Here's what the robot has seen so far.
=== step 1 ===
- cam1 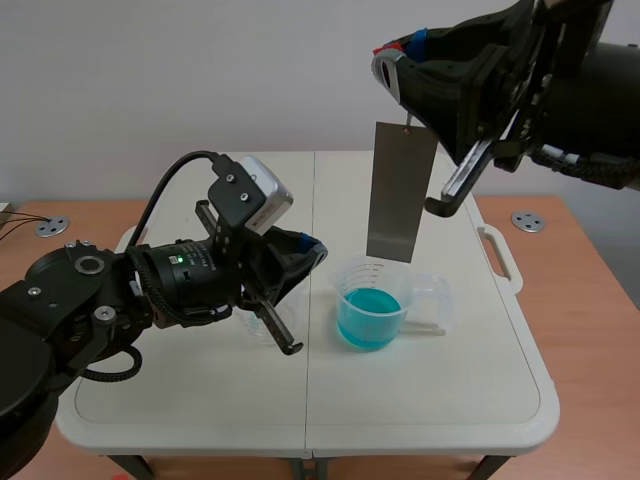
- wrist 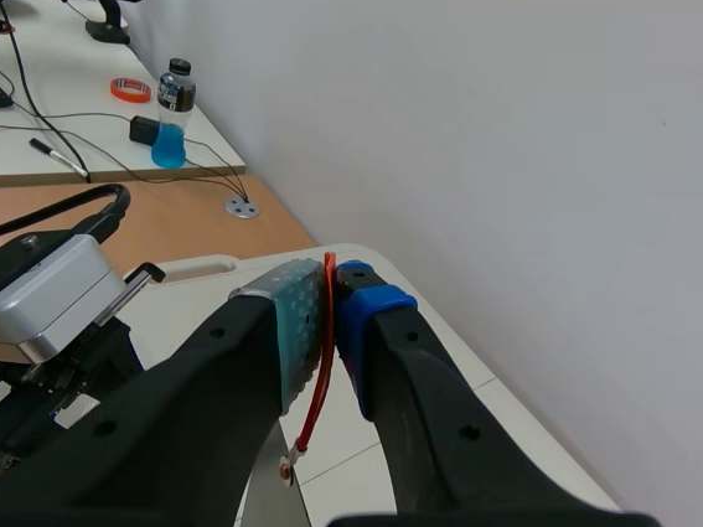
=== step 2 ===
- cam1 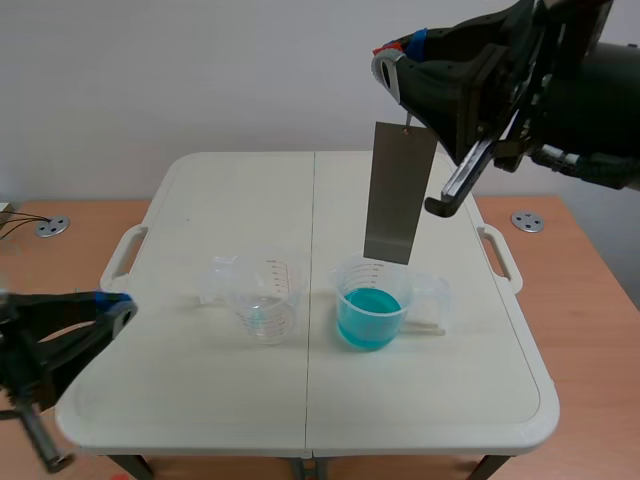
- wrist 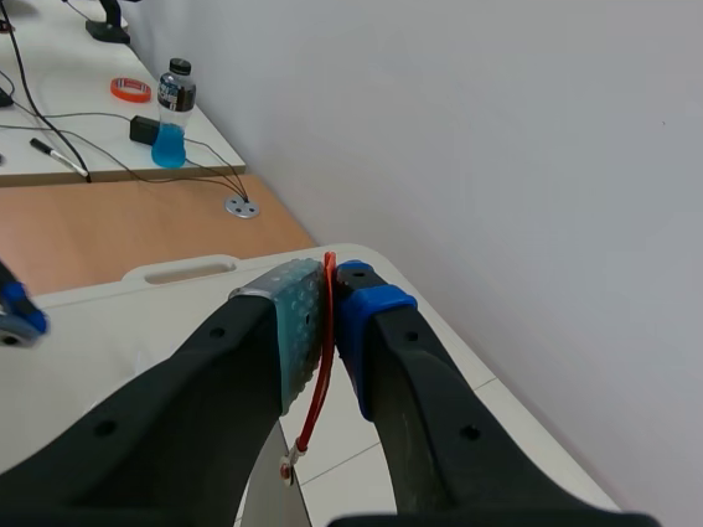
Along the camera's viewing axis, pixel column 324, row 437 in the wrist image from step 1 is 45.6 cm out.
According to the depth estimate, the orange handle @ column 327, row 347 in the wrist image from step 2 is 12.8 cm from the camera.
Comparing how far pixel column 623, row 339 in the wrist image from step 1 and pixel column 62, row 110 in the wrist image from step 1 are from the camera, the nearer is pixel column 623, row 339 in the wrist image from step 1.
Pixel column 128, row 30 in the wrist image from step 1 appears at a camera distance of 154.0 cm.
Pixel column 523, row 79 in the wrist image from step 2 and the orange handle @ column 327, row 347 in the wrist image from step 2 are 60.8 cm apart.
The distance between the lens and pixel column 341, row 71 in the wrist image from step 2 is 88.0 cm.
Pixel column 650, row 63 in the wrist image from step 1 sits 51.2 cm from the camera.
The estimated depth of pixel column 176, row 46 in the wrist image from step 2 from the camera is 133.8 cm.
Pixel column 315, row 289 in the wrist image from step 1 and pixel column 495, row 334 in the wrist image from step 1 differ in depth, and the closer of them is pixel column 315, row 289 in the wrist image from step 1.
